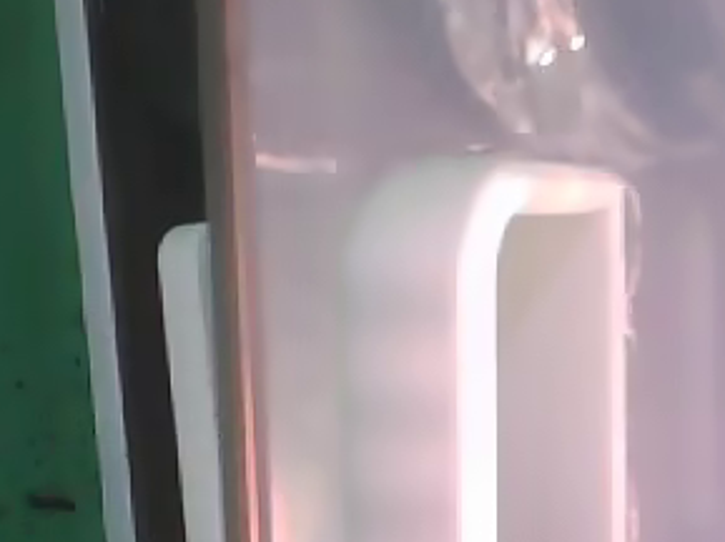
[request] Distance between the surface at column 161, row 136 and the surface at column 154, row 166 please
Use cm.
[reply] 0.9 cm
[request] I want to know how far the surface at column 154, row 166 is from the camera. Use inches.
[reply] 14.5 in
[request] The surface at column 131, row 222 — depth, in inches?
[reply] 14.6 in
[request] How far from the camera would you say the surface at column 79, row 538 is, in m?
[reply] 0.367 m
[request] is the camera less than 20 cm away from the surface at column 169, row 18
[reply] no
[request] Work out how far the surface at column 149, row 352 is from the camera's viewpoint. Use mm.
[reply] 368 mm
